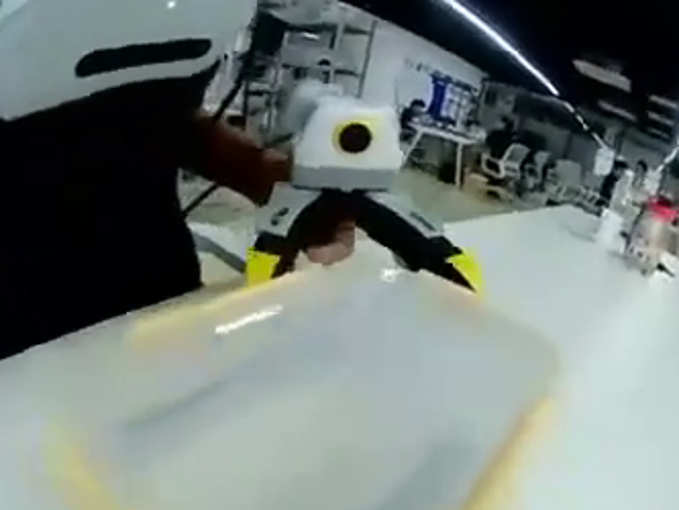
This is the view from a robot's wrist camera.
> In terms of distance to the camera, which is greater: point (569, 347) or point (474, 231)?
point (474, 231)
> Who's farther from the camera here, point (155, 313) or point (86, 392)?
point (155, 313)
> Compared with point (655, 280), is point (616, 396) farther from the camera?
nope
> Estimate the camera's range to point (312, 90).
0.299 metres
